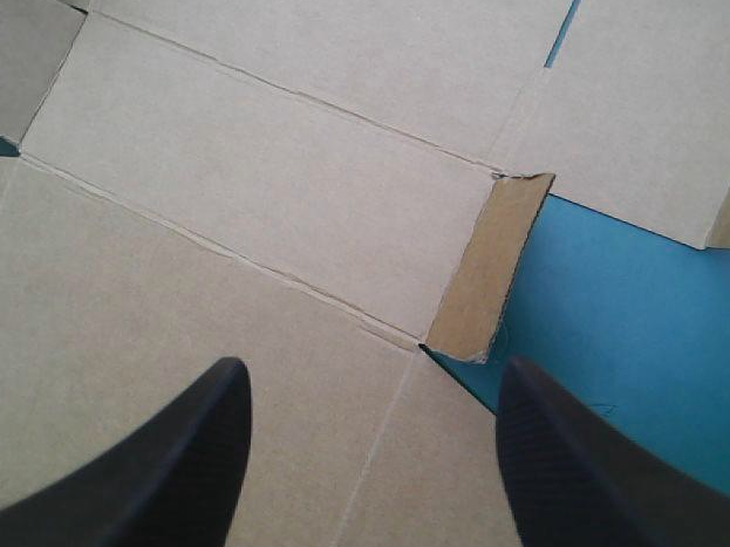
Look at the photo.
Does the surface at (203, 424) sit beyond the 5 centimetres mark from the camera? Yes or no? Yes
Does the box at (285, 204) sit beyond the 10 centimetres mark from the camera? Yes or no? Yes
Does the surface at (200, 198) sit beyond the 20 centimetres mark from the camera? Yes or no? Yes
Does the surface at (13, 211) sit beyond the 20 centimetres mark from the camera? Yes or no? Yes
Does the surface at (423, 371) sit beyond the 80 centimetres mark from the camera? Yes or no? No
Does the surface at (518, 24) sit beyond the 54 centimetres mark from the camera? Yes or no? No
